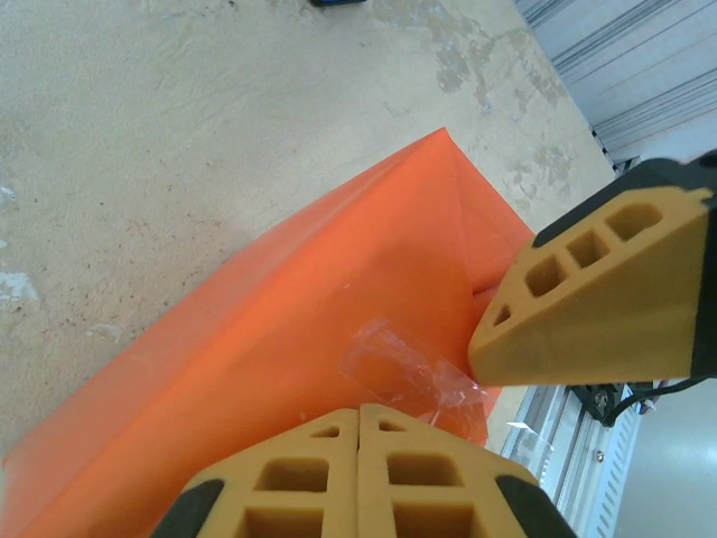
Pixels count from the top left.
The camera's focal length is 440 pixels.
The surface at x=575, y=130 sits 21 inches from the camera.
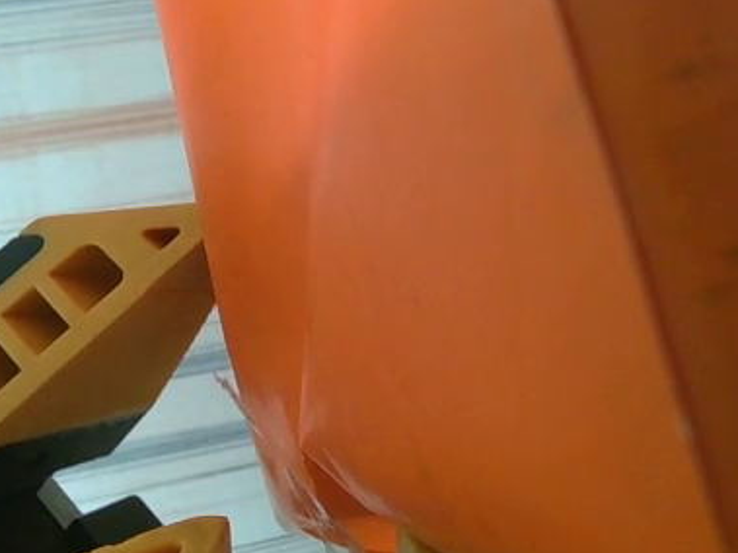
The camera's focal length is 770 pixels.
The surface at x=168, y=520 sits 27 inches from the camera.
